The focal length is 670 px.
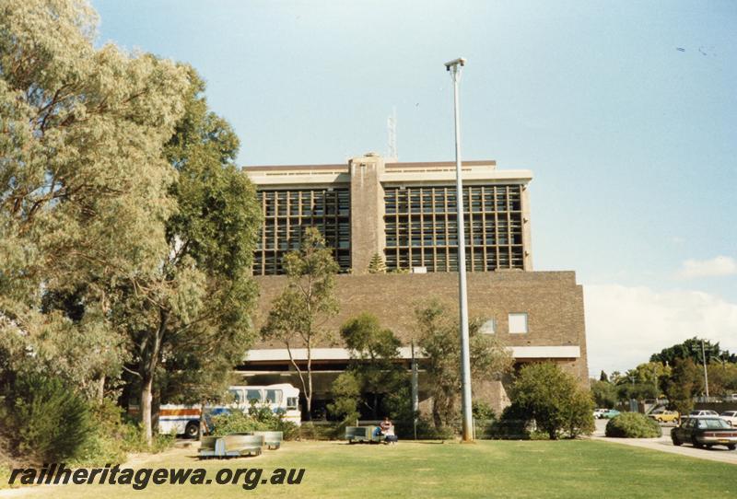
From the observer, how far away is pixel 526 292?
5175 centimetres

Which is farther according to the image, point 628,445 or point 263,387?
point 263,387

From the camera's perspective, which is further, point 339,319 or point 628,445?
point 339,319

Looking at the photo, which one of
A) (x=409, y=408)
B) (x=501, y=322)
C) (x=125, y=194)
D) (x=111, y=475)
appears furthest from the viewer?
(x=501, y=322)

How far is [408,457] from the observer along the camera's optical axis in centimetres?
2198

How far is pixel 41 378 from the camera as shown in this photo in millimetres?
19203

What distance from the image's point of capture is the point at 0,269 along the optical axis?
17.2 metres

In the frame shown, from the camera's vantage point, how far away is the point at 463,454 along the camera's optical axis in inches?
895

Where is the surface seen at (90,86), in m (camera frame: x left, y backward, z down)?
(7.84, -18.98, -4.61)

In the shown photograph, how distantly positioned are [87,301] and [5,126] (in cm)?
974

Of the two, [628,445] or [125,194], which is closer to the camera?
[125,194]

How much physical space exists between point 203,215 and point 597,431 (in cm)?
3207

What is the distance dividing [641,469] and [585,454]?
19.2 feet

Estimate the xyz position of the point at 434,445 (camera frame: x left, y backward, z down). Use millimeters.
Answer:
(-2820, -28797, 8380)

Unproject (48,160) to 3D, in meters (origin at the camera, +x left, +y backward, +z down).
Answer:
(8.50, -17.86, -2.36)

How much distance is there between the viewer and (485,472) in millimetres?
16531

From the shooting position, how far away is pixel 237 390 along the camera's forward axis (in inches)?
1508

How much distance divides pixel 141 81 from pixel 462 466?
48.1ft

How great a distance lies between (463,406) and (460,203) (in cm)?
885

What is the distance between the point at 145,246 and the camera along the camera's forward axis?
1984cm

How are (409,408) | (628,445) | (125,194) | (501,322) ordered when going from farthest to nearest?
(501,322)
(409,408)
(628,445)
(125,194)

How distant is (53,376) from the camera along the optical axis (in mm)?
20797

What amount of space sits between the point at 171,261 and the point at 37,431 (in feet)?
34.0
